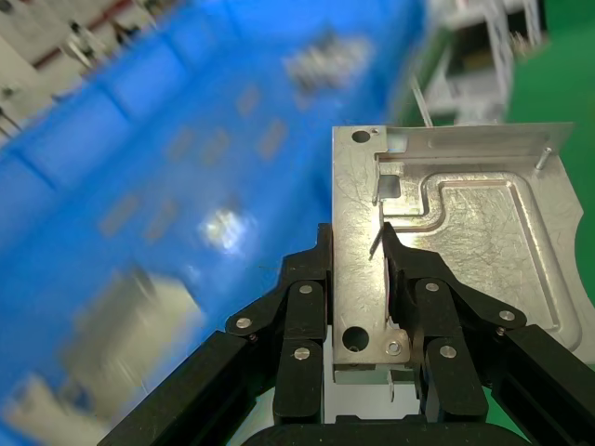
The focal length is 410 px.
(1) Please report the distance between the lens and pixel (518, 63). Give it in m. Answer in a sentence.
Solution: The z-distance from the camera to pixel (518, 63) is 0.77 m.
(2) camera to pixel (101, 26) longer than camera to pixel (593, 286)? Return a boolean.
Solution: True
(3) camera to pixel (77, 45) distance pls
Give it in m. Answer in a sentence.
Solution: Pixel (77, 45) has a depth from the camera of 3.75 m.
(4) Range to pixel (22, 50)? Give it in m. Answer in a sentence.
Solution: The distance between the lens and pixel (22, 50) is 3.42 m.
(5) Could you estimate how far pixel (69, 25) is from the camera? Give it in m. Answer in a sentence.
Solution: The estimated depth of pixel (69, 25) from the camera is 3.69 m.
(6) What is the Euclidean distance between pixel (577, 189) and pixel (593, 286)? Give it in m. Answer in a sentence.
Solution: The 3D distance between pixel (577, 189) and pixel (593, 286) comes to 0.16 m.
(7) Please tell me the depth of pixel (577, 189) as seen from the camera. Give it in m. Answer in a sentence.
Solution: The distance between the camera and pixel (577, 189) comes out to 0.50 m.
